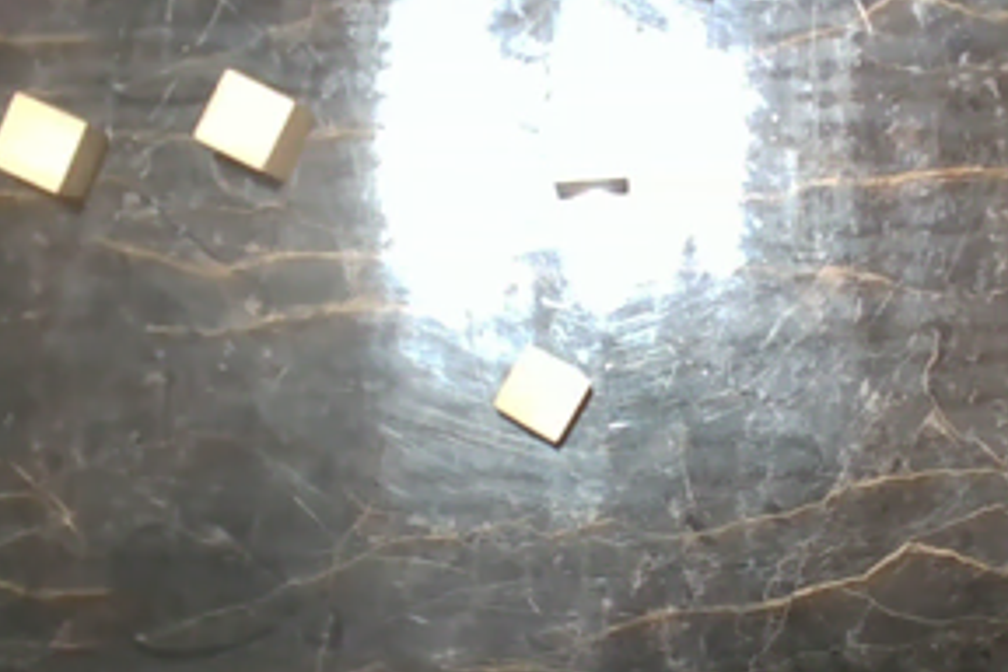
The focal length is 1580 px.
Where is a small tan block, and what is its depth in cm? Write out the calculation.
Location: (257, 124)
Opposite edges: (210, 103), (303, 150)
Size in the image = √((303 − 210)² + (150 − 103)²) = 104 px
Actual size ≈ 2.6 cm
Distance = focal length × actual size ÷ size in the image = 1580 × 2.6 ÷ 104 = 39.5 cm
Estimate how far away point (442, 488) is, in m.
0.425
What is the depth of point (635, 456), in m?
0.424
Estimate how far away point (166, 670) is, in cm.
42.7
